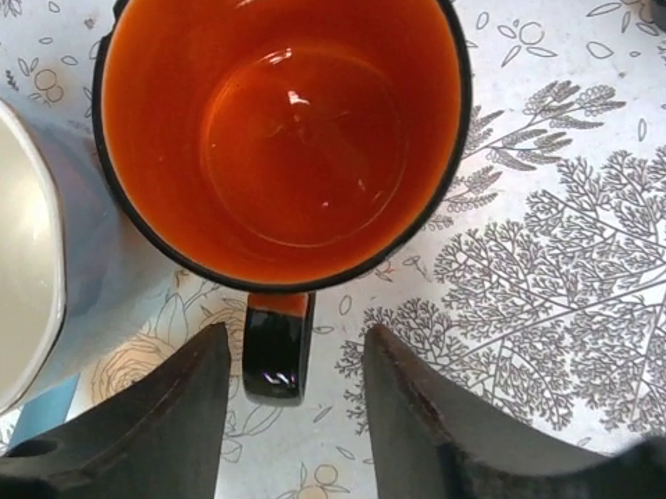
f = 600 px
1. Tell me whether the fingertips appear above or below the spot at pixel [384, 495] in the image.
The fingertips appear above the spot at pixel [384, 495] in the image.
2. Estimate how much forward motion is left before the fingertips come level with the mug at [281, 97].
Still 4 inches.
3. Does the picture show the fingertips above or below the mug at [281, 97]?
In the picture, the fingertips are below the mug at [281, 97].
